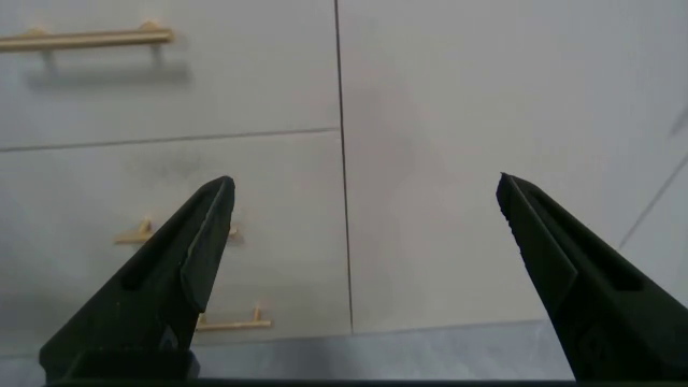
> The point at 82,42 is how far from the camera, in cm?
Estimated at 29.0 cm.
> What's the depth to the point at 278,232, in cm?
Looks like 50.4 cm.
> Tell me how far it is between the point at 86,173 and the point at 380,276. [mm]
Around 451 mm, point to point.
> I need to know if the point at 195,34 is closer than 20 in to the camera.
Yes.
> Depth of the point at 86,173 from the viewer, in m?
I'd say 0.402 m.
